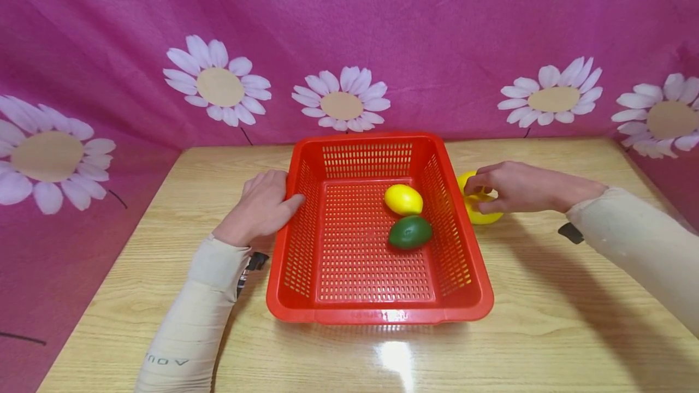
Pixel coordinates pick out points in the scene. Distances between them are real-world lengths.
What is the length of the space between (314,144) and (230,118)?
20.5 centimetres

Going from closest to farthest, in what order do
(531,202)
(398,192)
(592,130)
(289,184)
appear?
(531,202) → (289,184) → (398,192) → (592,130)

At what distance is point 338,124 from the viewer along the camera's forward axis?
57.7 centimetres

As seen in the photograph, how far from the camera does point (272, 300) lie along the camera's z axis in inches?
12.80

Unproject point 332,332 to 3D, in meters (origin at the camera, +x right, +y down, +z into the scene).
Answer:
(-0.018, 0.218, 0.396)

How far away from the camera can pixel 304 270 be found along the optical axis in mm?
415

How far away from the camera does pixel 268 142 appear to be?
65.4cm

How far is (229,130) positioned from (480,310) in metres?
0.591

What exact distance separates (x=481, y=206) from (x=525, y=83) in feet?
0.901

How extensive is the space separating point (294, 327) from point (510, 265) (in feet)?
1.161

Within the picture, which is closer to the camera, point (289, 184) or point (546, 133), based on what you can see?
point (289, 184)

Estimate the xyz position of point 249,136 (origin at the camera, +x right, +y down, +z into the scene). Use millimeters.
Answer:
(-219, -154, 624)

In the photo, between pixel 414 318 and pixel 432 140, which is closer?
pixel 414 318

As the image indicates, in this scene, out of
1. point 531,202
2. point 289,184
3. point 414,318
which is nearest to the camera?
point 414,318

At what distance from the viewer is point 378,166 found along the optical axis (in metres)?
0.564

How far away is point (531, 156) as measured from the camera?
587 mm

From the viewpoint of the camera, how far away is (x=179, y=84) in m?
0.482

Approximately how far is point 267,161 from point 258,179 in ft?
0.678

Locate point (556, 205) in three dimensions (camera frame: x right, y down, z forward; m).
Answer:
(0.259, 0.012, 0.336)

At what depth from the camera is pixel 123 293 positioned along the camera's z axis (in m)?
0.447

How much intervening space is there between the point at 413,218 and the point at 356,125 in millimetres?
258

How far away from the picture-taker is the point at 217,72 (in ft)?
1.576

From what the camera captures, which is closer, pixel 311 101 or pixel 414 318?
pixel 414 318
